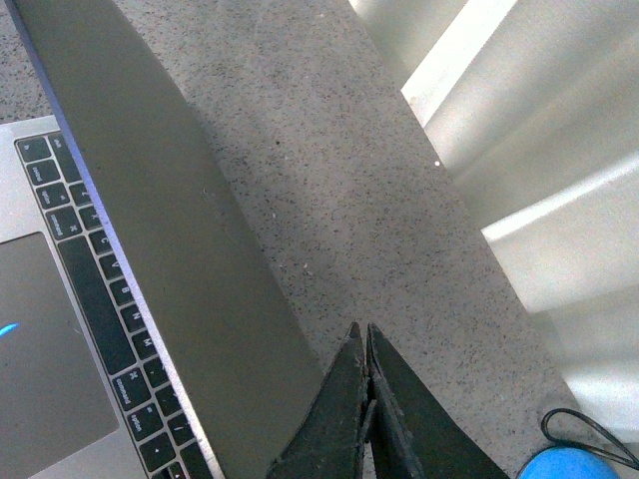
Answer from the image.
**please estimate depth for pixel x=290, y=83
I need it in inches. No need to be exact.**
Depth: 15 inches.

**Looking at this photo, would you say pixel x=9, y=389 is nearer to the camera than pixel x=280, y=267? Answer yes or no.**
Yes.

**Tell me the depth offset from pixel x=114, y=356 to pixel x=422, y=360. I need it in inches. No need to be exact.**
Approximately 3 inches.

